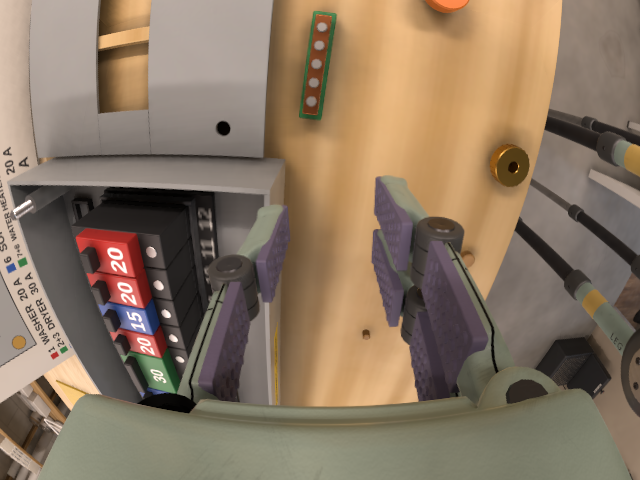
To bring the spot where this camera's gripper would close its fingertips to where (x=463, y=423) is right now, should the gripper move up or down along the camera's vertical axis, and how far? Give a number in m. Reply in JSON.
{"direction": "down", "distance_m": 0.024}

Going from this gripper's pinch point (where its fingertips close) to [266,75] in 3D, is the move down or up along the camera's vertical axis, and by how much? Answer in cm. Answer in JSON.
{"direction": "up", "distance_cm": 9.8}

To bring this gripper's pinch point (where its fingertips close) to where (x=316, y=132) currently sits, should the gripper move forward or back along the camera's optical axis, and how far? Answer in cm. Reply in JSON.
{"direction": "forward", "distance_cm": 6.8}

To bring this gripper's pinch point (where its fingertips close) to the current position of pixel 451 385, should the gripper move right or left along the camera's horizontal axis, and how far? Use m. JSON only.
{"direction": "right", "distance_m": 0.023}

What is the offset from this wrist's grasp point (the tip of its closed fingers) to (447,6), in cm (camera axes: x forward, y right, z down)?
(0.7, 6.9, -13.6)

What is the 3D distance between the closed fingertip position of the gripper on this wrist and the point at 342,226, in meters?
0.103

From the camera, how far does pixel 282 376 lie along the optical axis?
32.3 cm

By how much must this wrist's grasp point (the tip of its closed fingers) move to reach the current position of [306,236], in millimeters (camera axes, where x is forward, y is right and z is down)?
(106, -15, -3)

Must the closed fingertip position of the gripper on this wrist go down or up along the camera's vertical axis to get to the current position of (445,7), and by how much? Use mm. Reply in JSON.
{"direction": "up", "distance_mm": 136}

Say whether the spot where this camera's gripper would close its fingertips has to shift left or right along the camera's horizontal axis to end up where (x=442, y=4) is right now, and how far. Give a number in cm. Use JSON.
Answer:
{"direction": "right", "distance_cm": 6.6}

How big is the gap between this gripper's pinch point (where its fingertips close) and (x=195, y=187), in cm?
7.7

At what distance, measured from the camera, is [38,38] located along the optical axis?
0.139 meters

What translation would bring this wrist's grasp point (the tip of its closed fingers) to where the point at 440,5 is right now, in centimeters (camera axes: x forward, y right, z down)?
(0.7, 6.5, -13.6)

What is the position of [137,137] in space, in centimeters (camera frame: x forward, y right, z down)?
(18.5, -12.7, -7.1)

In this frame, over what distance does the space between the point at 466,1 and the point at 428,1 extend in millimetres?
23

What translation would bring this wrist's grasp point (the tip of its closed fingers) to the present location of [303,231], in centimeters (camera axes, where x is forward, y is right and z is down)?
(10.4, -1.7, -0.7)

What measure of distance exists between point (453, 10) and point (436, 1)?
0.48 inches

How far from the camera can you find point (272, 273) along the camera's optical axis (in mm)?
107

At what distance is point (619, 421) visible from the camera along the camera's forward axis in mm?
1066
